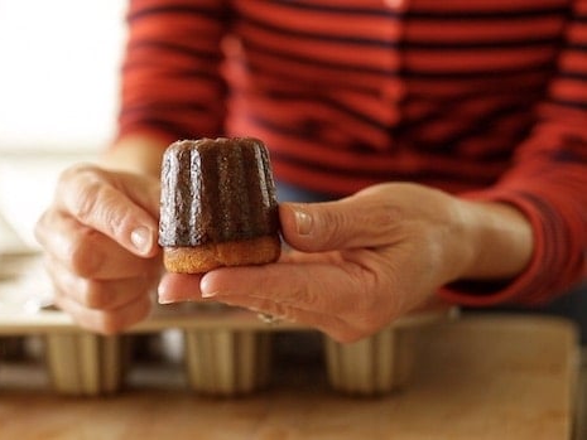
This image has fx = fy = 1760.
> Determine whether the canelé pastry is positioned at a distance of less than 30 centimeters from the camera. Answer yes or no.
no
> whats closer to the camera the spot at [370, 168] or the spot at [80, 334]
spot at [80, 334]
> Which of the spot at [561, 146] and the spot at [109, 288] is at the front, depth-wise?
spot at [109, 288]
> I need the actual distance from the canelé pastry located at [217, 206] to the spot at [561, 146], not the on-screen one. I need it in cm.
31.7
> Work out how far the spot at [80, 334] is from the spot at [109, 288]. I need it in cm.
6.6
